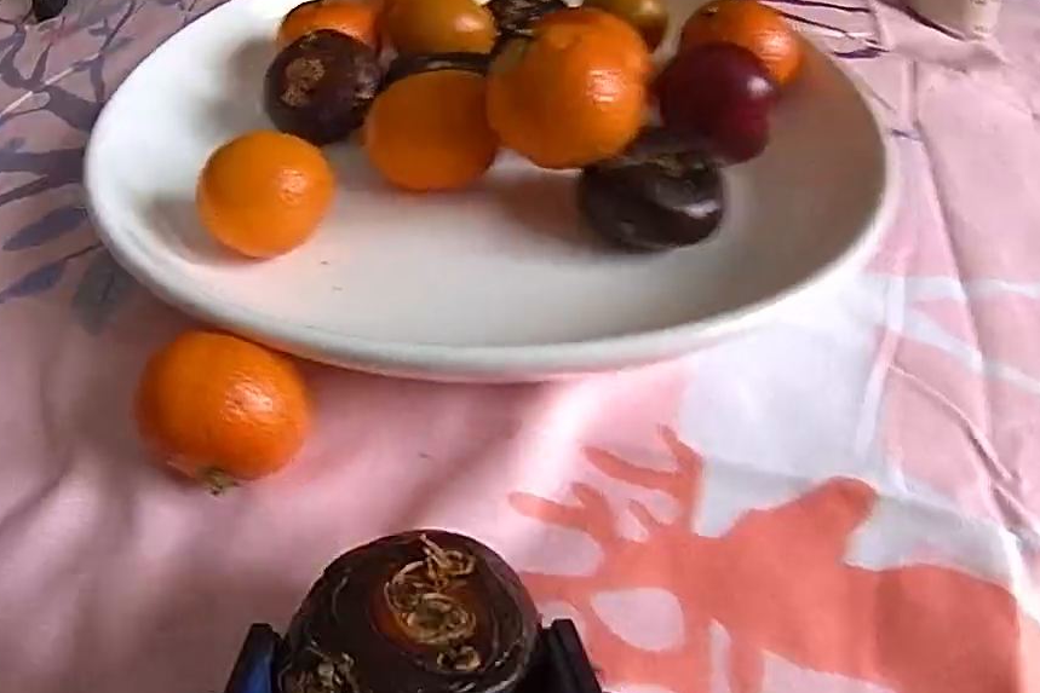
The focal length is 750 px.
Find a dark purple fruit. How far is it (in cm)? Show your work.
Location: (411, 645)
Edge pixels: (280, 658), (535, 654)
Span in the image = sqrt((535 - 280)^2 + (658 - 654)^2) = 255 px
Real span ≈ 3.8 cm
Distance from the camera = focal length * real span / span in the image = 750 * 3.8 / 255 = 11.2 cm
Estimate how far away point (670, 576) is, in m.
0.145
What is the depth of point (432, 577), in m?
0.113
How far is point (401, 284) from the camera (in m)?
0.192
